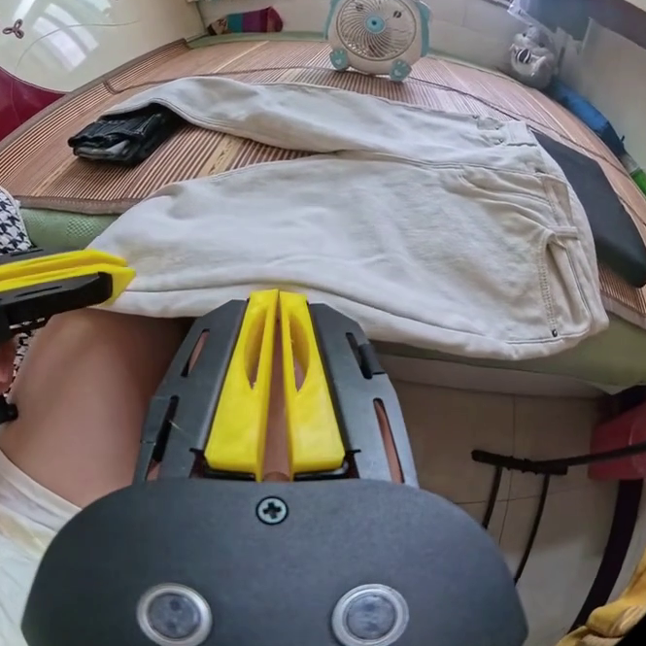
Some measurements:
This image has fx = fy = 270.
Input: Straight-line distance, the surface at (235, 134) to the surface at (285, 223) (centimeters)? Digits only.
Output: 28.1
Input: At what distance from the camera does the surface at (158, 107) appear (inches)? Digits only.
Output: 16.8
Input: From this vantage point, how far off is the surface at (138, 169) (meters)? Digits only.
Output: 0.417
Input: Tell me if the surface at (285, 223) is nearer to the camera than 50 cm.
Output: Yes.
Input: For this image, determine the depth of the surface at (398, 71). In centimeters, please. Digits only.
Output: 62.1
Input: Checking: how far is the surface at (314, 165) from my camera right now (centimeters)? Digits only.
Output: 40.3
